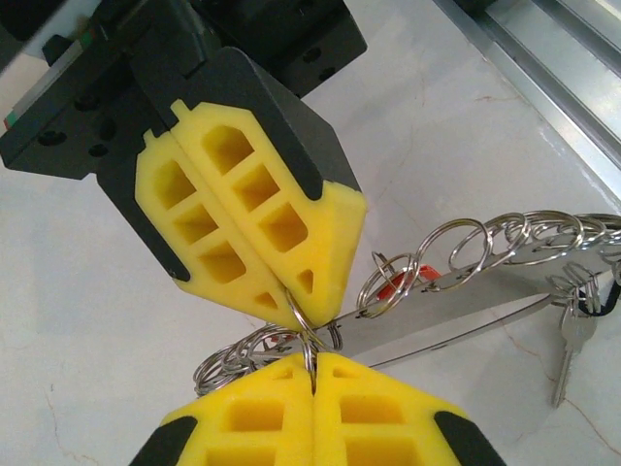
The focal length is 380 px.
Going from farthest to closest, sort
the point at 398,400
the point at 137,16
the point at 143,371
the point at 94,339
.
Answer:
the point at 94,339 > the point at 143,371 > the point at 137,16 > the point at 398,400

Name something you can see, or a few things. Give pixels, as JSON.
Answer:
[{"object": "red tag", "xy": [428, 273]}, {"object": "keyring", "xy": [447, 285]}]

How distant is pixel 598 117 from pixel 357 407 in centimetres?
21.4

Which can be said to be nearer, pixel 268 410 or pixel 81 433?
pixel 268 410

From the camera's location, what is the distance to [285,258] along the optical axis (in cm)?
9.5

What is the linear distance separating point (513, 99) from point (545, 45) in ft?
0.121

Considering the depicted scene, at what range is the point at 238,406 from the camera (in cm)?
7.0

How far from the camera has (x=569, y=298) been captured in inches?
7.28

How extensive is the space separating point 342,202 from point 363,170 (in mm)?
177

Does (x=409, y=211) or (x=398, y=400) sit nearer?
(x=398, y=400)

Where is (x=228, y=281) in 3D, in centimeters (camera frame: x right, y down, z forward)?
(-2.2, 1.3, 10.3)

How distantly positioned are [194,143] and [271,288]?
1.61 inches

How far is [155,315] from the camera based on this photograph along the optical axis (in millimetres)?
330

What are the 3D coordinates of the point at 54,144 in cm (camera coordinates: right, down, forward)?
(-7.2, -2.5, 10.6)

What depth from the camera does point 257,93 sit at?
8.6cm

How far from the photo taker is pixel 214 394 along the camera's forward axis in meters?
0.071

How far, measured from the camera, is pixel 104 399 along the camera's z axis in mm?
335

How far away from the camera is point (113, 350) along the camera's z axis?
1.134 feet
